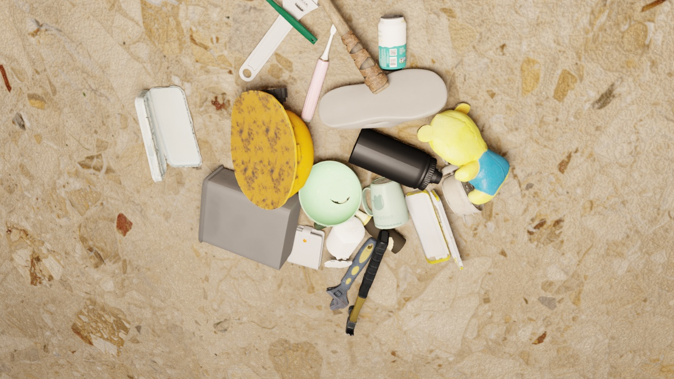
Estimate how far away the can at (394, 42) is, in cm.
95.9
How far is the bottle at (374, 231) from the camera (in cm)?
117.8
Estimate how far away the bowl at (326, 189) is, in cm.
112.1
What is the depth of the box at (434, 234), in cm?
115.0
